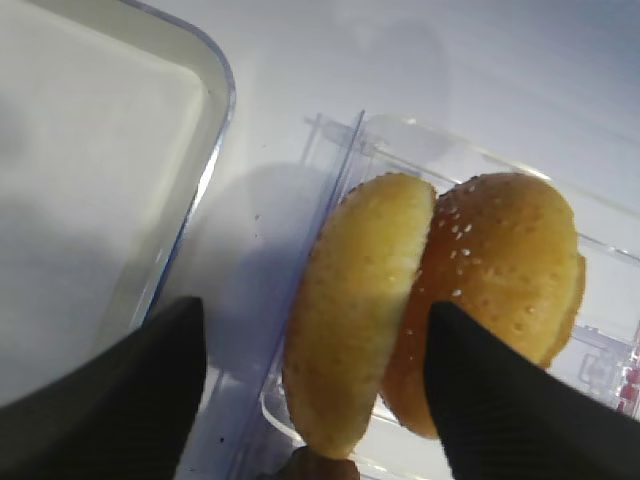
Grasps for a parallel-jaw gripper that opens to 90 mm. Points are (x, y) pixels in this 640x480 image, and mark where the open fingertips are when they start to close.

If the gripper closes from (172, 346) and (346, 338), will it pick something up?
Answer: No

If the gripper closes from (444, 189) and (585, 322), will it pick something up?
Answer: No

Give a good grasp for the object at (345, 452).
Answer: [[261, 273], [408, 323]]

